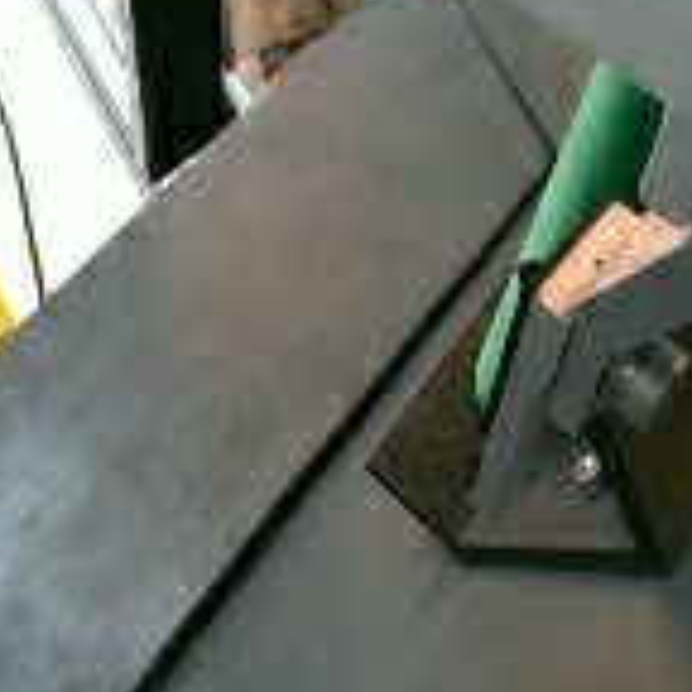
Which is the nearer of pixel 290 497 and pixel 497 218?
pixel 290 497

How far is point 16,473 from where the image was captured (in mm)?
403

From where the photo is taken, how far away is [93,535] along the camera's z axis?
1.251 feet

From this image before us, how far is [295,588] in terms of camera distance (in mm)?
335

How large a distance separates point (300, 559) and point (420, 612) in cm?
10.2

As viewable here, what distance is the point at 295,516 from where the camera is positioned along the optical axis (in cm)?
39.5

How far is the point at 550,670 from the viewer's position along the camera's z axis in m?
0.205

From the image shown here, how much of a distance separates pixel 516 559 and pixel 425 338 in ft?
0.735

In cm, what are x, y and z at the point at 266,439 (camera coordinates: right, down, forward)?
(-4.4, 3.9, 41.5)

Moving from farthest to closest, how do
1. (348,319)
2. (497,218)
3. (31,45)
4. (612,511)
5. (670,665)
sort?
(31,45), (497,218), (348,319), (612,511), (670,665)

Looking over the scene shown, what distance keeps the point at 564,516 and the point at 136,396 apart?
27.1 cm

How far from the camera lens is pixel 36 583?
36.6cm

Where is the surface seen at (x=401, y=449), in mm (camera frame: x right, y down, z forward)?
(20, 29, 281)

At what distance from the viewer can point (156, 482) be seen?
39.9 centimetres

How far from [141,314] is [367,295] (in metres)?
0.141

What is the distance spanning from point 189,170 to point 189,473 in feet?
0.653

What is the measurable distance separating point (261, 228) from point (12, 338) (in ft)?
0.556

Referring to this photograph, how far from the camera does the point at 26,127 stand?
569mm

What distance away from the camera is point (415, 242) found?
501mm

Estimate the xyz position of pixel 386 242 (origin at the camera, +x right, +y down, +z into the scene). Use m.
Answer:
(0.025, -0.049, 0.500)

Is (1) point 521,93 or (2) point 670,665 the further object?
(1) point 521,93

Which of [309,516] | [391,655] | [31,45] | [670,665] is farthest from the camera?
[31,45]

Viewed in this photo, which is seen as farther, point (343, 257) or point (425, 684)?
point (343, 257)
